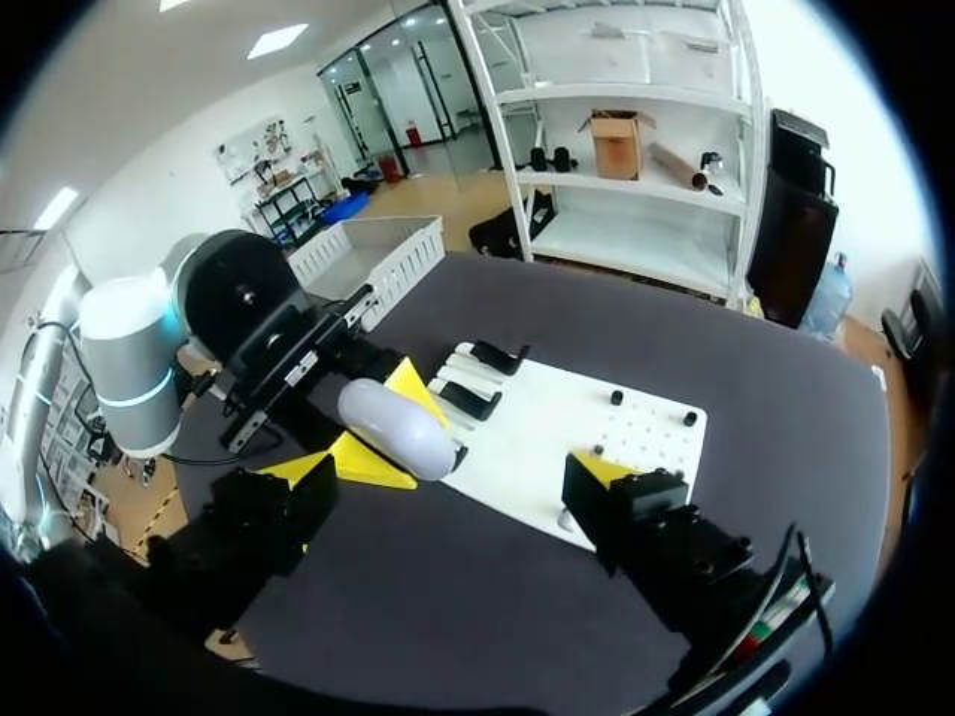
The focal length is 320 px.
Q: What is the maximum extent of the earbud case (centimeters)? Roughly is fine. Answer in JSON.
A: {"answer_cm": 5}
